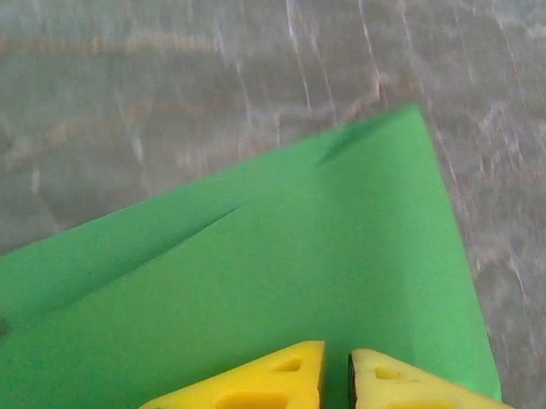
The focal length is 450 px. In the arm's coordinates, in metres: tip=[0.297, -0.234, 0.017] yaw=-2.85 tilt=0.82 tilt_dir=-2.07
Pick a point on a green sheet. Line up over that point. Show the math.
Green sheet: at (325, 237)
Going straight down, the gripper lands at: (330, 372)
Gap right in the image ≈ -0.002 m
Gap up in the image ≈ 0.029 m
Image right, in the arm's axes = (cos(yaw), sin(yaw)) = (cos(-2.85), sin(-2.85)) = (-0.958, -0.287)
Image up, in the arm's axes = (-sin(yaw), cos(yaw)) = (0.287, -0.958)
Move = gap right · image right + gap up · image up = -0.002 · (-0.958, -0.287) + 0.029 · (0.287, -0.958) = (0.010, -0.027) m
Target = tip + move = (0.297, -0.234) + (0.010, -0.027) = (0.307, -0.261) m
Distance to move = √(0.010² + (-0.027)²) = 0.029 m
Lined up before moving (within 0.02 m)? 0.029 ≥ 0.02, so no
